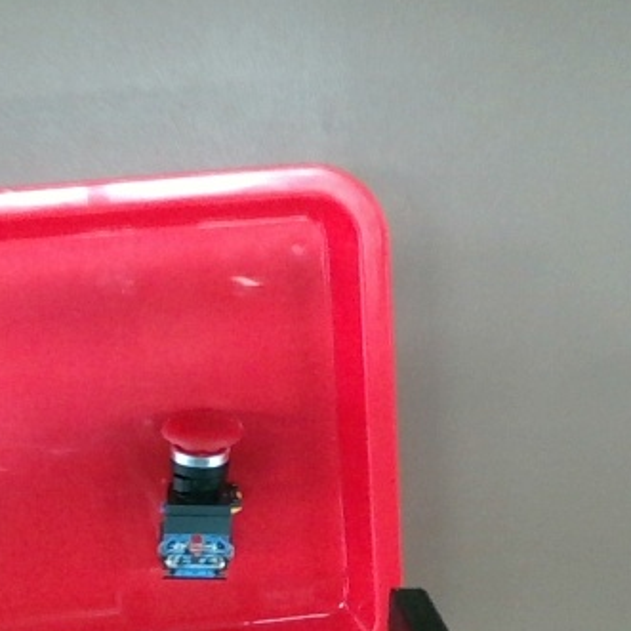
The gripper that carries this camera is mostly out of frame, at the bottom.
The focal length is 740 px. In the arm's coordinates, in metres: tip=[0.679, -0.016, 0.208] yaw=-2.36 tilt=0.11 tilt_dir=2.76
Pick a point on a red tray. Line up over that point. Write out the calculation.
Red tray: pixel (4, 340)
Where the gripper would land: (180, 370)
Offset right in the image ≈ -0.085 m
Offset up in the image ≈ 0.018 m
Image right, in the arm's axes = (cos(yaw), sin(yaw)) = (cos(-2.36), sin(-2.36)) = (-0.710, -0.704)
Image up, in the arm's axes = (-sin(yaw), cos(yaw)) = (0.704, -0.710)
Move = offset right × image right + offset up × image up = -0.085 × (-0.710, -0.704) + 0.018 × (0.704, -0.710) = (0.073, 0.047) m
Target = tip + move = (0.679, -0.016) + (0.073, 0.047) = (0.752, 0.031) m
Length of the move = √(0.073² + 0.047²) = 0.087 m
Lined up before moving (within 0.02 m)? 0.087 ≥ 0.02, so no
